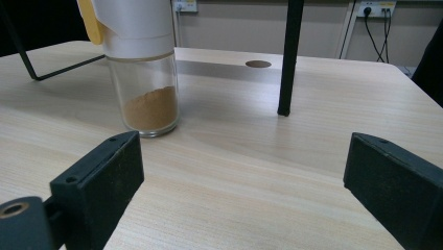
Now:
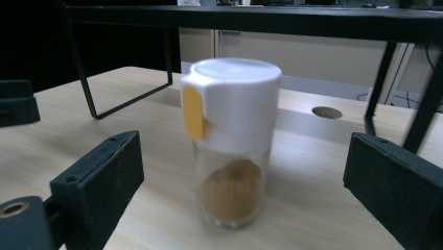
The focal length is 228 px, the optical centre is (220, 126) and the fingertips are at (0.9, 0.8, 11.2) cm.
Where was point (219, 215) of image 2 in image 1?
[141, 126]
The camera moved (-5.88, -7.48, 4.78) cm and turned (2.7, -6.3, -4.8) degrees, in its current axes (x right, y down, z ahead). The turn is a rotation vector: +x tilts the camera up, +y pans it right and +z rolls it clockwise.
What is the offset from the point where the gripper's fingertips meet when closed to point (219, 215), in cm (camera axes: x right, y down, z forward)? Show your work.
Match in image 1: (141, 126)
Lens distortion: small
Corrected for the turn = (141, 126) rotated by (-2.7, 6.3, 4.8) degrees = (168, 131)
Disparity in y = 131 - 215 = -84 px
Pixels from centre = 131 - 126 = 5 px
Depth = (focal length * move down - pixels from centre * move ahead) / disparity = (228 * (-7.48) - 5 * 4.78) / (-84) = (-1705.44 - 23.9) / (-84) = -1729.34 / (-84) = 20.6 cm
Right of the camera = (x - centre x) * depth / focal length = (219 - 220) * 20.6 / 228 = -0.1 cm
Down from the camera = (y - centre y) * depth / focal length = (215 - 126) * 20.6 / 228 = 8.0 cm
From the fingertips = (right, down, depth) - fingertips = (-0.1, 8.0, 20.6) - (0.9, 0.8, 11.2) = (-1.0, 7.2, 9.4) cm
Would closing now pinch that exact spot? no
